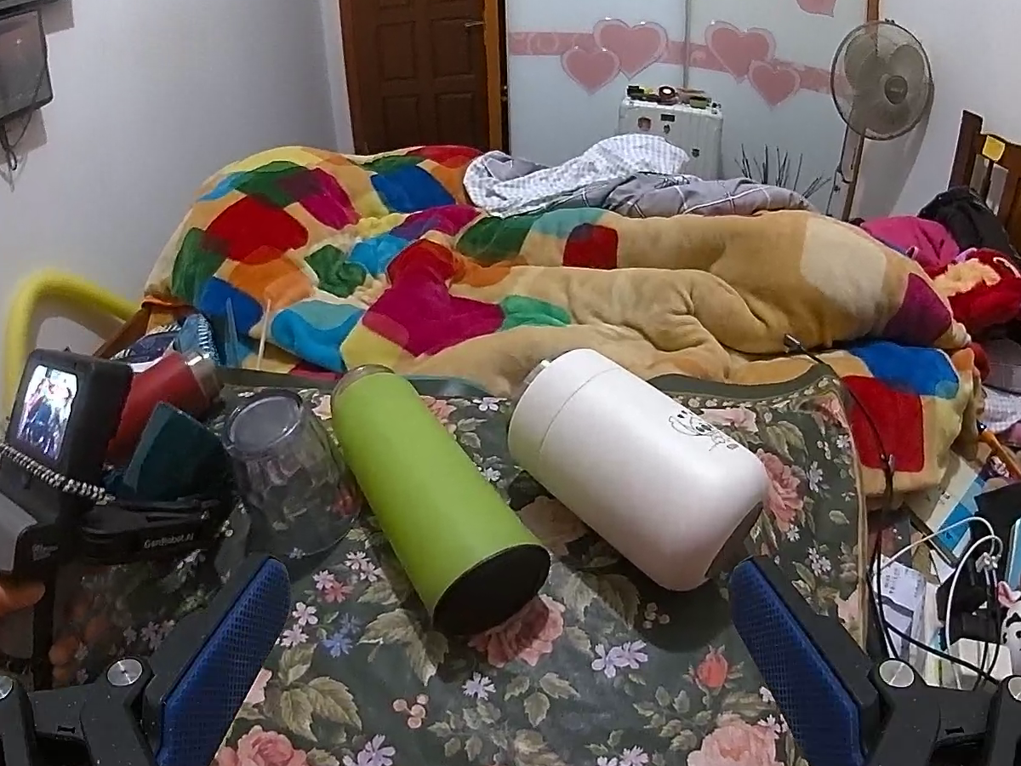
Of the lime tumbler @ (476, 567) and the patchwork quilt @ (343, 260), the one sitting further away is the patchwork quilt.
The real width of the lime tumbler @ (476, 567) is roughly 5.9 centimeters.
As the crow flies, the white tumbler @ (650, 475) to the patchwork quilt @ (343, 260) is 70.8 centimeters.
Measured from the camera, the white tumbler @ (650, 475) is 23.6 centimeters away.
